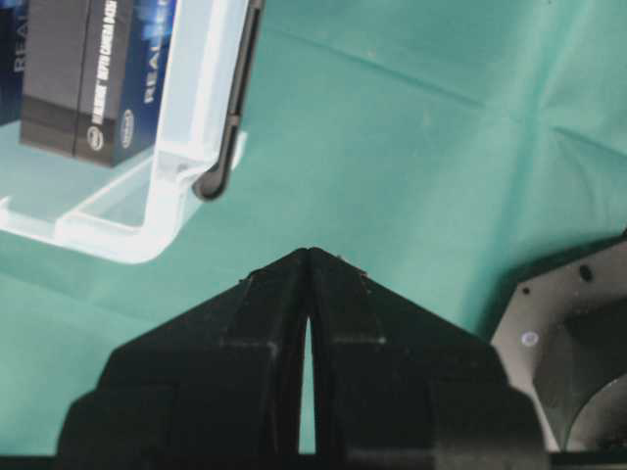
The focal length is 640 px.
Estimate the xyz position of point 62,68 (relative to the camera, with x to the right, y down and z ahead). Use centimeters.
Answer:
(-12.4, -8.9, 32.1)

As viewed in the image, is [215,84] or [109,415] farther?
[215,84]

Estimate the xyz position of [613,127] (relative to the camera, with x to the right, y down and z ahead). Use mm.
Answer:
(190, -73, 398)

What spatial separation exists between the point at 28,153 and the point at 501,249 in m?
0.303

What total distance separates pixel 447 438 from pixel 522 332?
38.5 centimetres

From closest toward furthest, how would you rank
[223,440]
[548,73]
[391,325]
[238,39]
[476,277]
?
1. [223,440]
2. [391,325]
3. [238,39]
4. [548,73]
5. [476,277]

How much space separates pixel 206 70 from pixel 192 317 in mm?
186

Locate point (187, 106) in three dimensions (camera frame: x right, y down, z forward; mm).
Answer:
(-52, -59, 272)

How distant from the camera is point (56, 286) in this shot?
492 mm

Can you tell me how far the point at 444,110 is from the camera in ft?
1.338

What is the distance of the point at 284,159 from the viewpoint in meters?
0.434

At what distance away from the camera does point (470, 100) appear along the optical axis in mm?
404

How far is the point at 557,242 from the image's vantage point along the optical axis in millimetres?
427

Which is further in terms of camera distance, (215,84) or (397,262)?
(397,262)

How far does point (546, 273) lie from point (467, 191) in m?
0.076

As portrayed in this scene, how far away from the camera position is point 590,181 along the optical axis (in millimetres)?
411

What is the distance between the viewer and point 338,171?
432 mm

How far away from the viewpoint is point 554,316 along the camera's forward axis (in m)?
0.433

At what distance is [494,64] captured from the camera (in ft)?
1.294

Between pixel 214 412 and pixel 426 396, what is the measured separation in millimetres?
26

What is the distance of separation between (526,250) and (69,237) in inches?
11.51

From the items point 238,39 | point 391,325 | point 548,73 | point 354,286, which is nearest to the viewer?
point 391,325

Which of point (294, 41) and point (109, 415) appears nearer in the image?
point (109, 415)
